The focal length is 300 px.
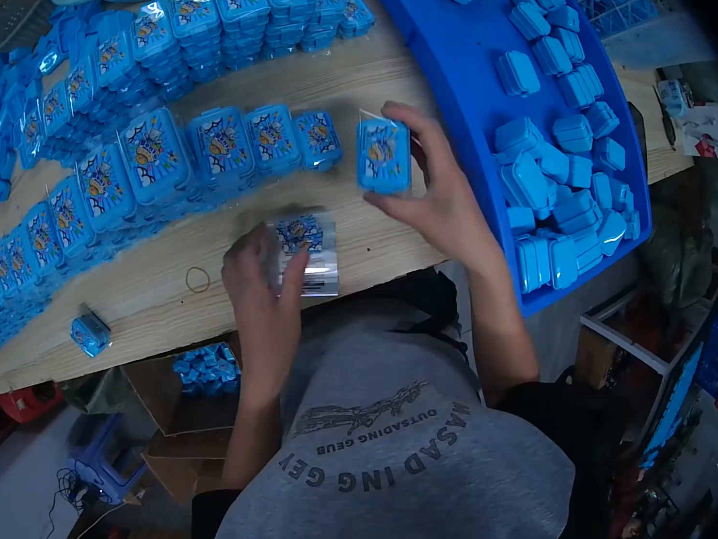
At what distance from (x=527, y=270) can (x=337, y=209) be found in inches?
8.88

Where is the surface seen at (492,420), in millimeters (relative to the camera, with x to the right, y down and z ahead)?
(110, 117, 199)

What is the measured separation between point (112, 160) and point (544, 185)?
1.295 ft

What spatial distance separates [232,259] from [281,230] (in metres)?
0.069

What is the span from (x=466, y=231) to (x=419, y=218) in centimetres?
3.8

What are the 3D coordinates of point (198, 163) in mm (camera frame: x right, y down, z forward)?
(-110, -76, 178)

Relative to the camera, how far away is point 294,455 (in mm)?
192

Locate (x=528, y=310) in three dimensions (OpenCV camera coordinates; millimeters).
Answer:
(201, 45, 307)

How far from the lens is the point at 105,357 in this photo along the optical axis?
1.089 ft

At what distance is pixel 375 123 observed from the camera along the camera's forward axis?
21.2 cm

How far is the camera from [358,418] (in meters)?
0.226

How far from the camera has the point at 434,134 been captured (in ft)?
0.657

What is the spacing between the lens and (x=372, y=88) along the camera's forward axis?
0.307 metres

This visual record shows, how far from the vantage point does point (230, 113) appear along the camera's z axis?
0.591 ft

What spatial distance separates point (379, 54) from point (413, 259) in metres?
0.265

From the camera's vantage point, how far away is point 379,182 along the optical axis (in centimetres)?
22.3

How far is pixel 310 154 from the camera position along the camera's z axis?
275mm

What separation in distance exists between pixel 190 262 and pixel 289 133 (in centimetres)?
20.8
